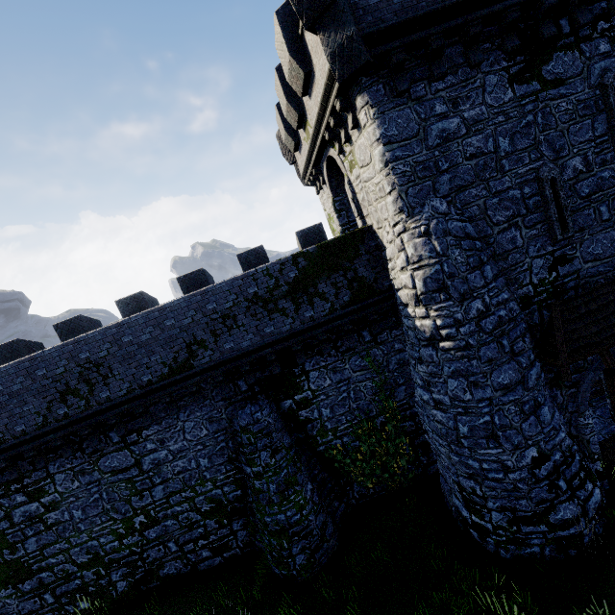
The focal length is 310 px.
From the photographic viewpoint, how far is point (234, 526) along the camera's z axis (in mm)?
12148

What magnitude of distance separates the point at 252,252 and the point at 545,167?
36.2 feet

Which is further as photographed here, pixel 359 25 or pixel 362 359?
pixel 362 359

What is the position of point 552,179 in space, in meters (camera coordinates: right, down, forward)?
(6.57, -3.45, 8.27)

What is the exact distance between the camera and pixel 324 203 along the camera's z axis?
1642cm

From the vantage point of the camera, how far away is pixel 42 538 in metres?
11.5

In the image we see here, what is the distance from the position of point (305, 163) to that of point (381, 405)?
11.5 metres

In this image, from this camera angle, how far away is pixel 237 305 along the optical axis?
10570 millimetres

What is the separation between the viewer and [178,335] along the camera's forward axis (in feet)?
34.5

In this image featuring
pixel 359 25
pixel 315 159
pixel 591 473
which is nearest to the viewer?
pixel 359 25

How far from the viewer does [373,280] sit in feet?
35.8

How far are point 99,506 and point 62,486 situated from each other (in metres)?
1.50

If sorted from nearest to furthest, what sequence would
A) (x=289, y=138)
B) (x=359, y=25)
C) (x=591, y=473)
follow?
(x=359, y=25) → (x=591, y=473) → (x=289, y=138)

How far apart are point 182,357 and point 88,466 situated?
18.3 feet

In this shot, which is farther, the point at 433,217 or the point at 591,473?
the point at 591,473

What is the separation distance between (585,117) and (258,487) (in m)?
14.8

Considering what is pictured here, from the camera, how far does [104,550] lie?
11.8 metres

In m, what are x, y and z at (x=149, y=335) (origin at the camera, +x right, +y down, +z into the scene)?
(-5.36, 0.96, 10.42)

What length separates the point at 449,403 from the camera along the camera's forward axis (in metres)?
8.63

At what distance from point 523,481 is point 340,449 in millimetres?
5978

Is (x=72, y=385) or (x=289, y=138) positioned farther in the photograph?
(x=289, y=138)

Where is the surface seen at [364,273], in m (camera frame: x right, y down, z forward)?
(2.02, -1.20, 10.84)

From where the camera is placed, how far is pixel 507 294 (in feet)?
27.4
